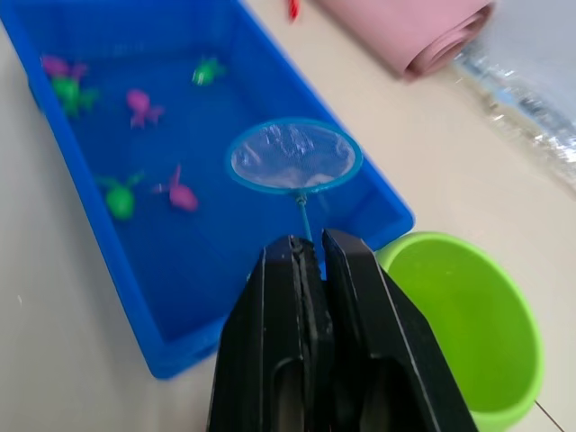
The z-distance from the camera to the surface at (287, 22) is 48 centimeters.
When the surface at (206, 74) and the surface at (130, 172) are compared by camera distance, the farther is the surface at (206, 74).
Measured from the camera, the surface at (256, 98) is 35 centimeters away.
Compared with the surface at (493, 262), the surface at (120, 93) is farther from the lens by 9 centimeters.
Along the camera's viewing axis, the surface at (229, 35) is 35 centimeters out.
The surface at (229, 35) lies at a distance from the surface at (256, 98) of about 7 centimeters.
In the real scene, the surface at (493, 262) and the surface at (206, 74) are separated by 30 centimeters, point to point.
